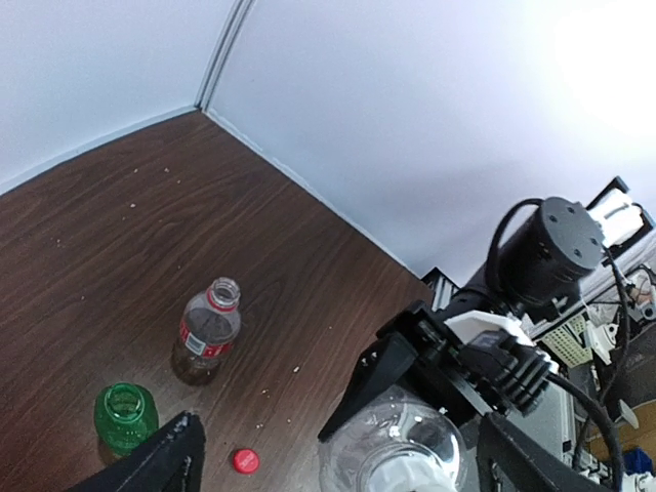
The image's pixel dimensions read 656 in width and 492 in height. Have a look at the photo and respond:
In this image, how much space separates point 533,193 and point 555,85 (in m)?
0.220

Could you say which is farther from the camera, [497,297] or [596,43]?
[596,43]

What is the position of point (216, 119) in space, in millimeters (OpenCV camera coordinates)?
(-295, -336, 766)

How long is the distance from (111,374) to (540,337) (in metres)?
0.883

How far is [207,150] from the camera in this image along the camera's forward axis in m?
0.654

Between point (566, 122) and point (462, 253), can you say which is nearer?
point (566, 122)

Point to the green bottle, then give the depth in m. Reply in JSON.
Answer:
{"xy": [125, 415], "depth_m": 0.198}

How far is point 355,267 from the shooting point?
2.177ft

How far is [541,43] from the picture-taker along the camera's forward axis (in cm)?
46.0

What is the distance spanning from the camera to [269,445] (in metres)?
0.376

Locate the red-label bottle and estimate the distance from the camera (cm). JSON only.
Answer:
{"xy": [210, 328], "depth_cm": 31.5}

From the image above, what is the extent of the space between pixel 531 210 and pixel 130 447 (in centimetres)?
72.1

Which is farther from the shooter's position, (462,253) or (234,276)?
(462,253)

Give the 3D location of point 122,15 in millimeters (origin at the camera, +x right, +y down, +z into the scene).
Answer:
(-342, -383, 384)

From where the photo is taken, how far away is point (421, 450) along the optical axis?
137 millimetres

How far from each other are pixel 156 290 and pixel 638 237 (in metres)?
0.665

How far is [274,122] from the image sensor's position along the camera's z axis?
0.748 meters

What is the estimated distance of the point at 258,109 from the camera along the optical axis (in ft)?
2.440

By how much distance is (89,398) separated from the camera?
0.968 ft
